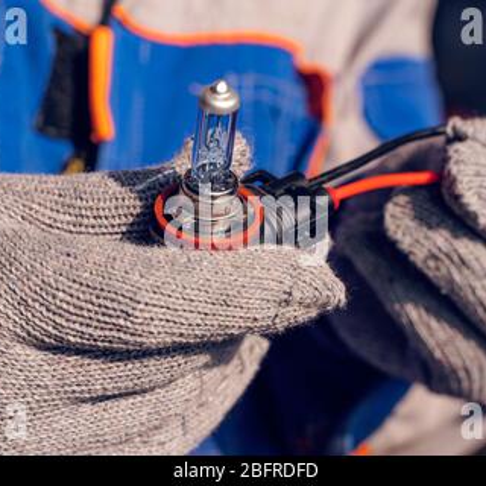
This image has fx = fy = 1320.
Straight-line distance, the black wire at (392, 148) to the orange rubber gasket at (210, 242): 8 centimetres.
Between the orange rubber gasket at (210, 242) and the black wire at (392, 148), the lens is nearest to the orange rubber gasket.
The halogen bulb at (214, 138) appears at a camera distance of 35 centimetres.
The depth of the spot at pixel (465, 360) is 40 centimetres.
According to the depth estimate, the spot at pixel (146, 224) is 35 centimetres from the camera.
